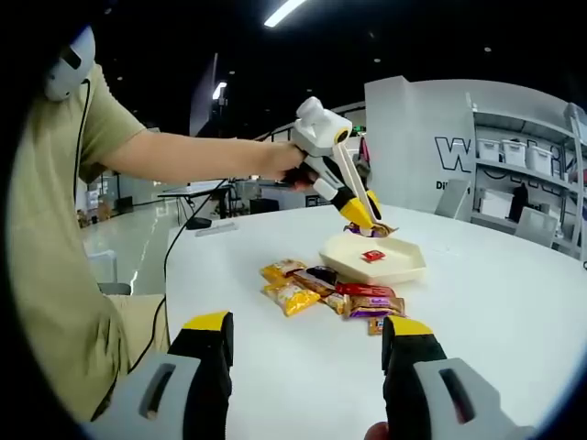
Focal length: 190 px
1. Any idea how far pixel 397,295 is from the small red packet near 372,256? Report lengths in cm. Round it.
Approximately 12 cm
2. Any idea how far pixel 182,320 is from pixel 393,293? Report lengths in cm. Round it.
Approximately 29 cm
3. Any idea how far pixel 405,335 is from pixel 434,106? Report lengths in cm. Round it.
Approximately 309 cm
